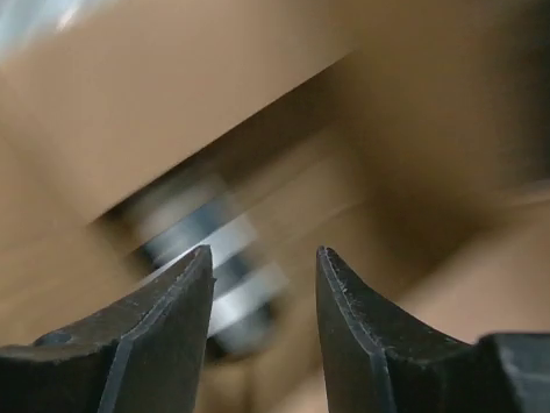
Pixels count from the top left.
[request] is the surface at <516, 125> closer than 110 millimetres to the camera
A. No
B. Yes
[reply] A
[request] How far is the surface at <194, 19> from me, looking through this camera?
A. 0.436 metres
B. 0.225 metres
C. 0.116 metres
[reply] B
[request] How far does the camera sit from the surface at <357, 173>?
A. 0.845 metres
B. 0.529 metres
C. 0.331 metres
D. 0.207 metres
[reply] C
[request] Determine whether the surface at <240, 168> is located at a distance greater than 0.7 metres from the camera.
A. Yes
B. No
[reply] B
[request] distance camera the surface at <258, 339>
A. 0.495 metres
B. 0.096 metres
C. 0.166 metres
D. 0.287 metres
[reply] D
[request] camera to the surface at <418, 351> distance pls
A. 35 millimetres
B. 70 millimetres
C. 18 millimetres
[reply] B
